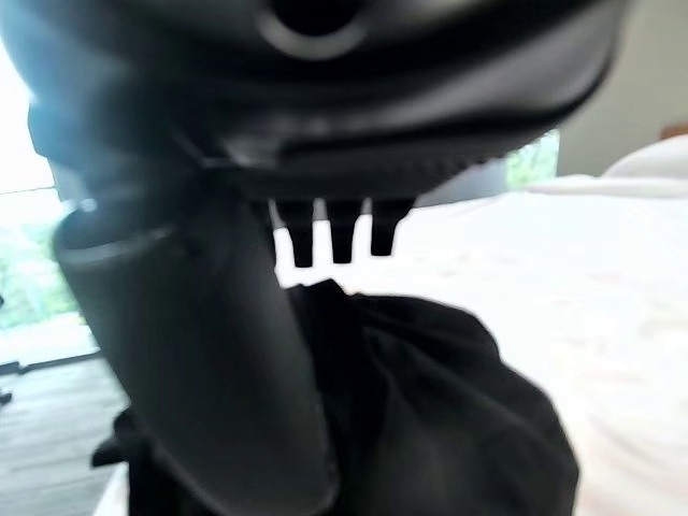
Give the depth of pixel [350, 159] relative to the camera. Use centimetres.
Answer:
Roughly 7cm from the viewpoint.
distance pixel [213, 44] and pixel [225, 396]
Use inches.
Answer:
That's roughly 3in.
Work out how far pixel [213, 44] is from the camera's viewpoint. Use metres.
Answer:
It's 0.05m away.
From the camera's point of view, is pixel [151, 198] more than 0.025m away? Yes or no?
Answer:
Yes.
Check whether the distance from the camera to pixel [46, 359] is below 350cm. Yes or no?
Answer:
Yes.
